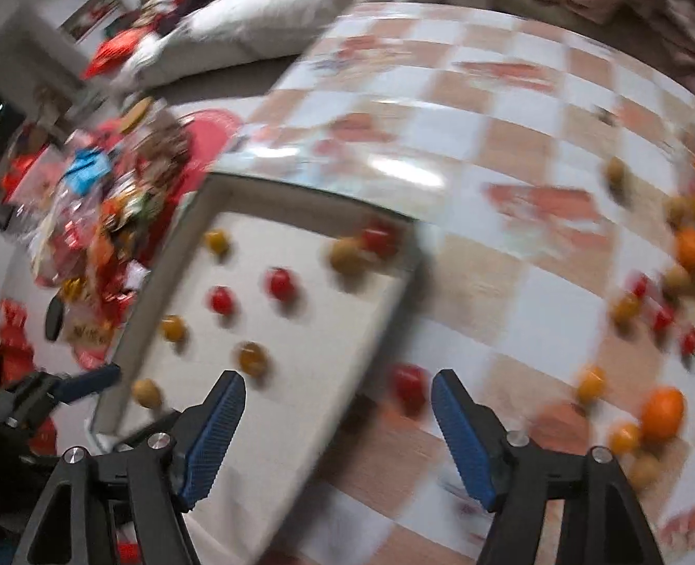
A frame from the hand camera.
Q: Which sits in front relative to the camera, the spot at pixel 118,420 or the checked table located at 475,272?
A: The checked table located at 475,272
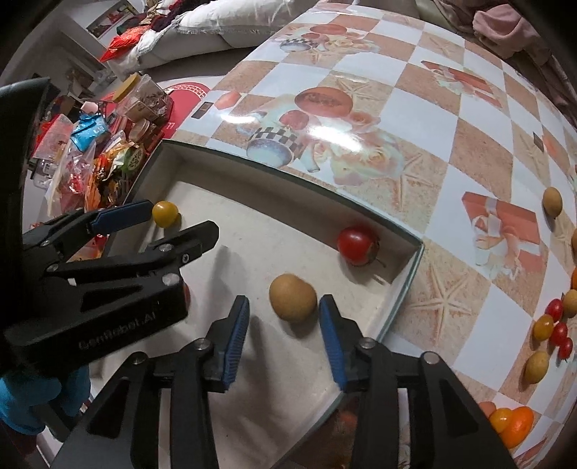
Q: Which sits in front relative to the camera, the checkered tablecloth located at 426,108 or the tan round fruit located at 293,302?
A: The tan round fruit
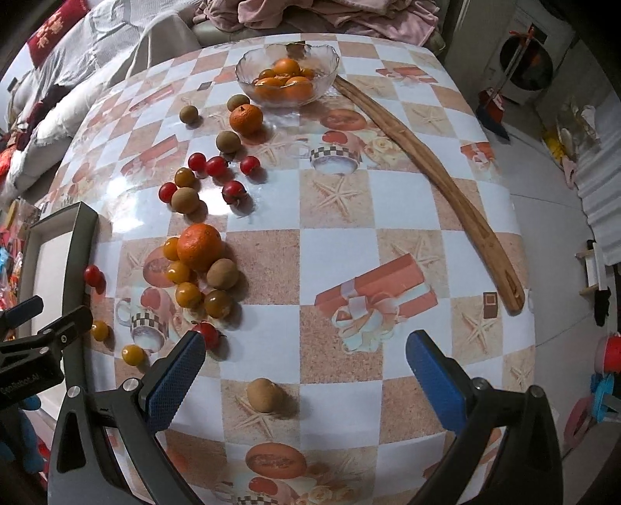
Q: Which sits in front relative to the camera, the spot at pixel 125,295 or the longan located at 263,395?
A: The longan located at 263,395
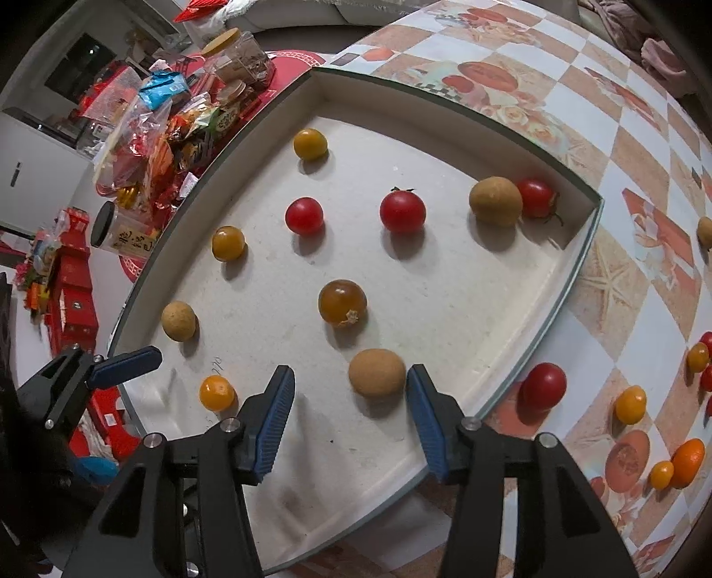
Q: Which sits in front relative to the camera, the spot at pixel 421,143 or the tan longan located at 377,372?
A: The tan longan located at 377,372
